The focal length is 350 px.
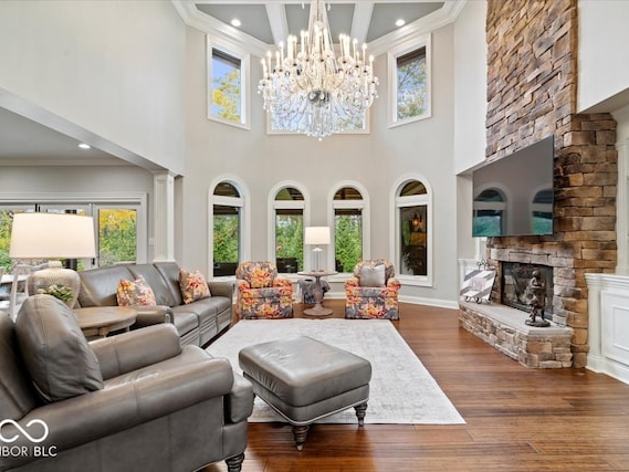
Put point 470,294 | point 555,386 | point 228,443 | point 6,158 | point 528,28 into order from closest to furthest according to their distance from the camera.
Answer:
point 228,443, point 555,386, point 528,28, point 470,294, point 6,158

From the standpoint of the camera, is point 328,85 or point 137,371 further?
point 328,85

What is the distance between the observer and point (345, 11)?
6.27m

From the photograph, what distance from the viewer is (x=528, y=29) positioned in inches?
156

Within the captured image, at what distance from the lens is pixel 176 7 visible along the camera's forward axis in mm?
5897

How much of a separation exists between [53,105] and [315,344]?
3098mm

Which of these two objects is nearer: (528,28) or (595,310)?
(595,310)

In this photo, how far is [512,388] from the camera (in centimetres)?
289

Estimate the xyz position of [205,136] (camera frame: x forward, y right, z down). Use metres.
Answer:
(6.60, -2.03, -1.85)

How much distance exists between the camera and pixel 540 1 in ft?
12.4

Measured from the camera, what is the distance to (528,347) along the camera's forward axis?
3.35 m

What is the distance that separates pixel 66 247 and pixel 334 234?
536 centimetres

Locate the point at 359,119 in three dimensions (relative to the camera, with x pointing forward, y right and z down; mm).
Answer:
(7355, 958, -2440)

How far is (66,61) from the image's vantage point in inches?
132

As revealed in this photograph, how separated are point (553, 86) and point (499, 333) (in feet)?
8.75

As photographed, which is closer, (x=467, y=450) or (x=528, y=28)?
(x=467, y=450)

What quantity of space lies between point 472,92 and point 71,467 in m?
6.27

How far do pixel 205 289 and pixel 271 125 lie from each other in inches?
158

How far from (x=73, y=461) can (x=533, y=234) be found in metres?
4.17

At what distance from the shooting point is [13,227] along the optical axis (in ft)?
8.20

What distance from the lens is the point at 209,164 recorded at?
21.9 ft

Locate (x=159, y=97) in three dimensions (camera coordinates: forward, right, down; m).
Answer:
(5.34, -2.32, -2.07)

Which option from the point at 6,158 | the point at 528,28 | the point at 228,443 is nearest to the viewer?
the point at 228,443
